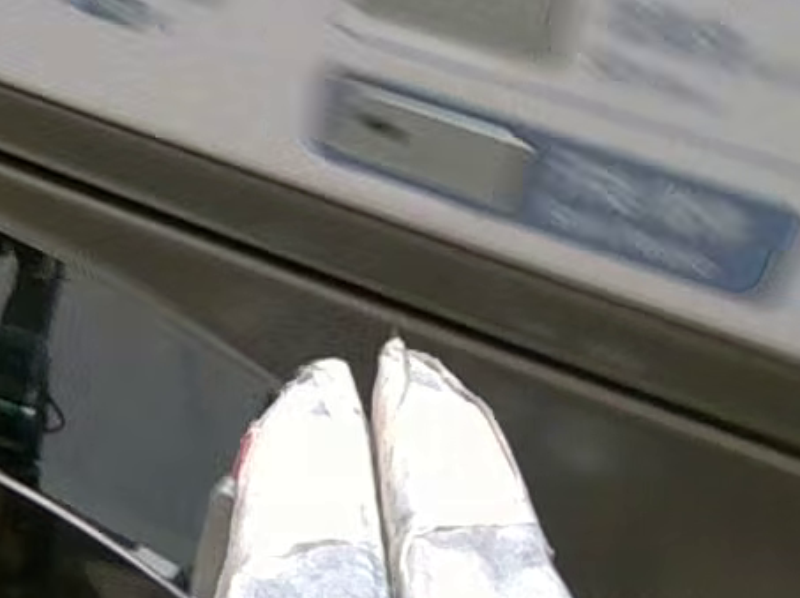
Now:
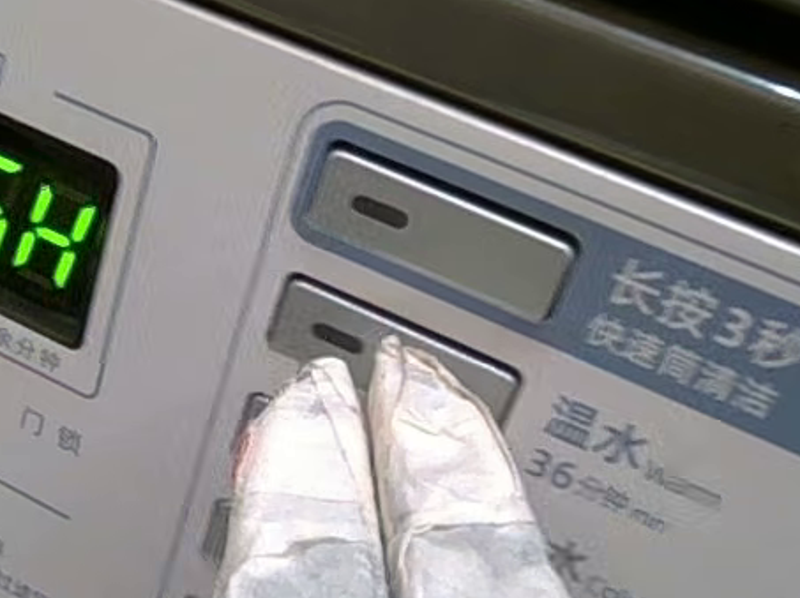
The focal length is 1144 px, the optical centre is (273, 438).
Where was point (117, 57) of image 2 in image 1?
out of view
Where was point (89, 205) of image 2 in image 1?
out of view
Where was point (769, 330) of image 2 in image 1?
out of view
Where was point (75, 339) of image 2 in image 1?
out of view
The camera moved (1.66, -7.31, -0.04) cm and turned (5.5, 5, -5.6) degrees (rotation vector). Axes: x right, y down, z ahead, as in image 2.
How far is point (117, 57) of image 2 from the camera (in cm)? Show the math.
Match in image 1: out of view, so can't triangulate
Depth by eye ≈ 13.2 cm
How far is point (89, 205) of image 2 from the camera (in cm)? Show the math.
Match in image 1: out of view, so can't triangulate
Depth by eye ≈ 14.2 cm
